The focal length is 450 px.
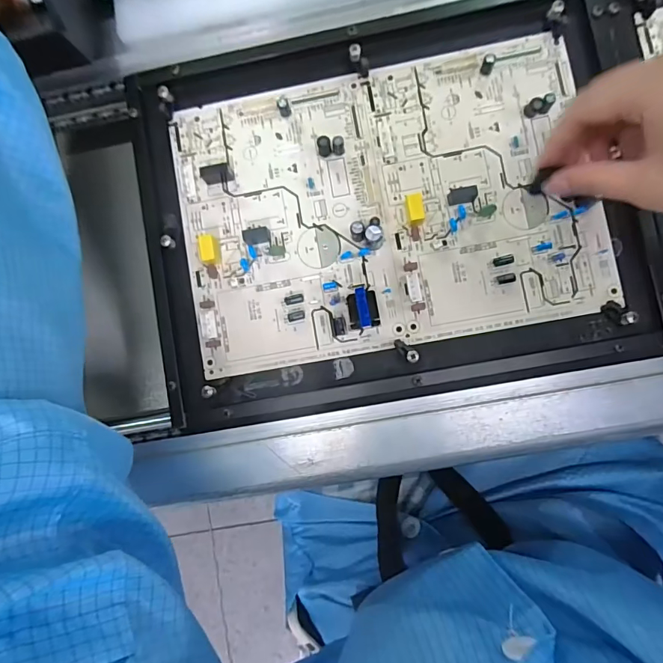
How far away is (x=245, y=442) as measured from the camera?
1.004 feet

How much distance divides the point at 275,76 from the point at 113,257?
23.5 cm

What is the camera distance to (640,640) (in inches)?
7.58

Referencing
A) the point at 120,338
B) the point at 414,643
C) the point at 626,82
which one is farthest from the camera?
the point at 120,338

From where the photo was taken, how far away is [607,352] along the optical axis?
29.5 centimetres

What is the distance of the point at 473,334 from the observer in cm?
30.5

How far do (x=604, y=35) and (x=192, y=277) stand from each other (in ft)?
1.08

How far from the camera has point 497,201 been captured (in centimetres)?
31.0

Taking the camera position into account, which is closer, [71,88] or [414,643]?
[414,643]

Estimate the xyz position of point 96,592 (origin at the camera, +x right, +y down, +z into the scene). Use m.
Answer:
(-0.091, 0.101, 0.173)

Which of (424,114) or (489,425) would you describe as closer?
(489,425)

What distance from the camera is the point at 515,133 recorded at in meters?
0.31

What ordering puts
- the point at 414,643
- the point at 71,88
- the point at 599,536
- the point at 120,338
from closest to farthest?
the point at 414,643 → the point at 71,88 → the point at 599,536 → the point at 120,338

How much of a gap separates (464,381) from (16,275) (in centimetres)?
26.6

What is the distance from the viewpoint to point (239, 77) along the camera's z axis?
0.33 metres

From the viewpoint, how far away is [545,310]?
30.2cm

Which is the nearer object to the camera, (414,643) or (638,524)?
(414,643)

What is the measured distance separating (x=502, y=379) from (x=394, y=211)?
0.14 metres

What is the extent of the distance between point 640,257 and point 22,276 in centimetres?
36.4

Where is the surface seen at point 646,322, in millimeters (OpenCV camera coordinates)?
(205, -6, 290)

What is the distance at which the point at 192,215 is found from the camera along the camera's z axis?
0.33 meters

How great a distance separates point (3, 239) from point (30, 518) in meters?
0.13

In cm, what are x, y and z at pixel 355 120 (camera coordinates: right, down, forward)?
(1.8, -15.2, 32.2)
